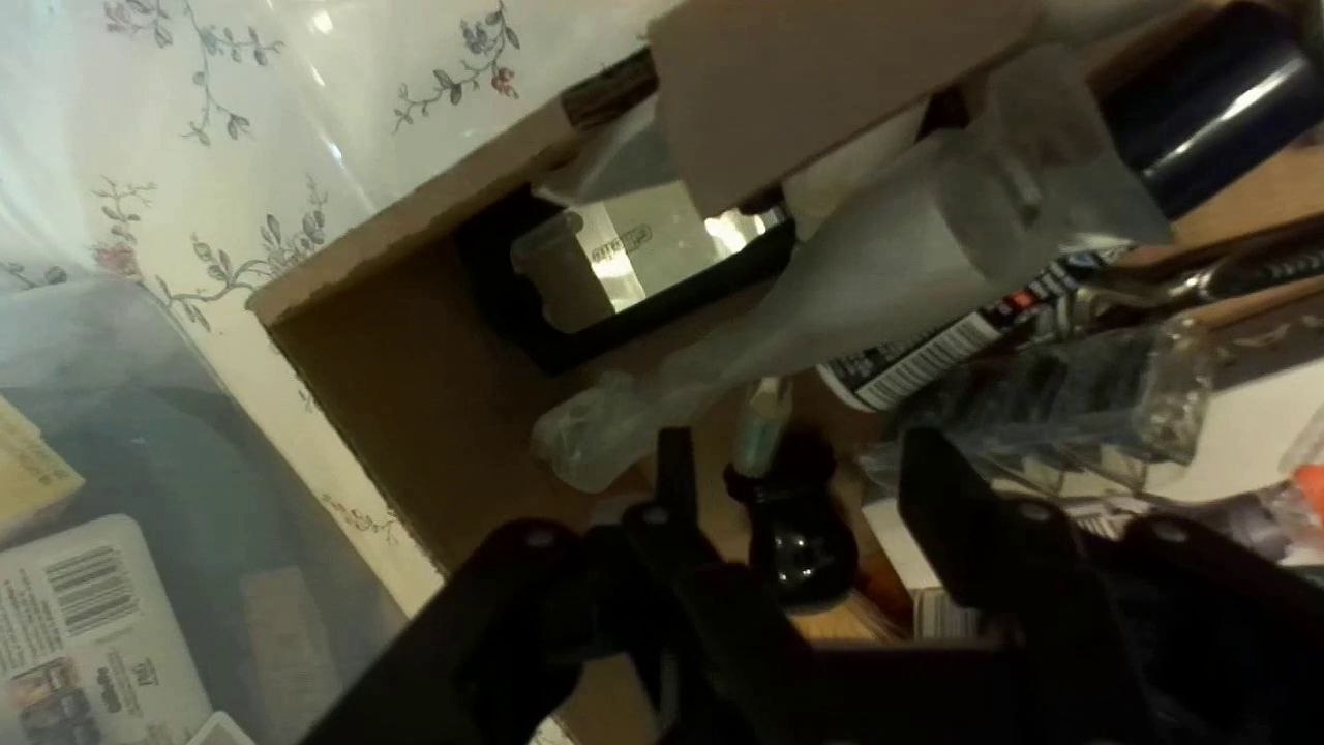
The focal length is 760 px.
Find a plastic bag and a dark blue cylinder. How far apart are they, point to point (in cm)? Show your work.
Plastic bag: pixel (880, 260), depth ≈ 15.9 cm
Dark blue cylinder: pixel (1209, 109), depth ≈ 15.5 cm
Offset in the image plane ≈ 7.3 cm
Depth offset = 15.9 - 15.5 = 0.4 cm
Distance = sqrt(offset in the image plane^2 + depth offset^2) = sqrt(7.3^2 + 0.4^2) = 7.3 cm
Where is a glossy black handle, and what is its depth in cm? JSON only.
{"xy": [803, 559], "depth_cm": 23.1}
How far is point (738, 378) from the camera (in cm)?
18.2
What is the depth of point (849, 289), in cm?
16.4
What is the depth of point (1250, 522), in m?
0.184
